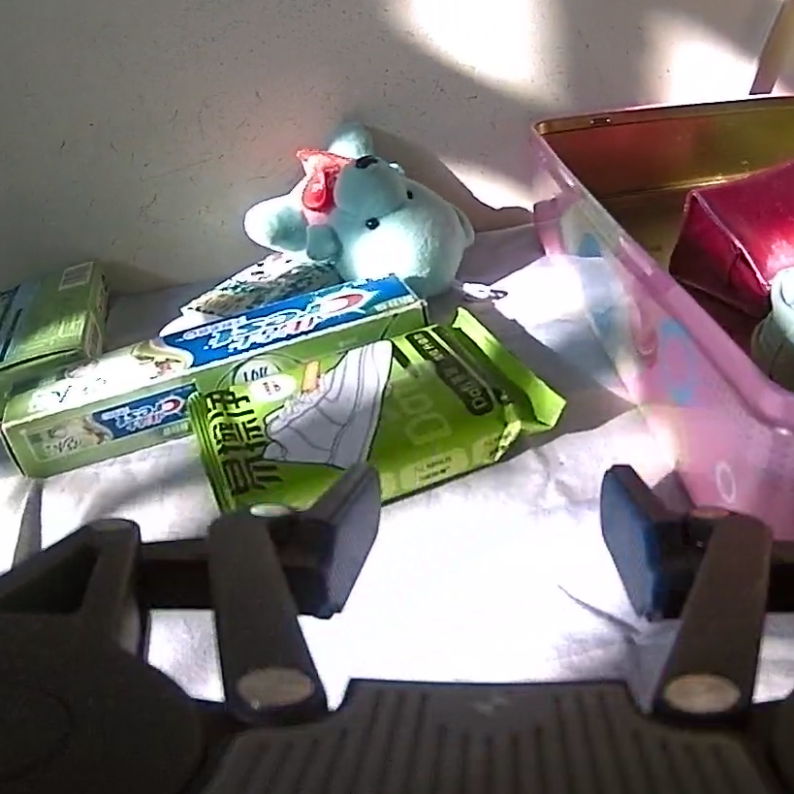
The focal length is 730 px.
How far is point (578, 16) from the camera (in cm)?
40.3
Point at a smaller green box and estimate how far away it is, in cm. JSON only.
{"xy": [45, 324], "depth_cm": 33.1}
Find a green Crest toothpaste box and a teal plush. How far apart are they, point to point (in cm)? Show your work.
Green Crest toothpaste box: at (119, 403), depth ~ 27.4 cm
Teal plush: at (357, 214), depth ~ 35.2 cm
Gap in the image plane ~ 12.4 cm
Depth gap = 35.2 - 27.4 = 7.8 cm
Distance = sqrt(gap in the image plane**2 + depth gap**2) = sqrt(12.4**2 + 7.8**2) = 14.6 cm
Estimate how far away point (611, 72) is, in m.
0.426
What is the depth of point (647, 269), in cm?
24.4
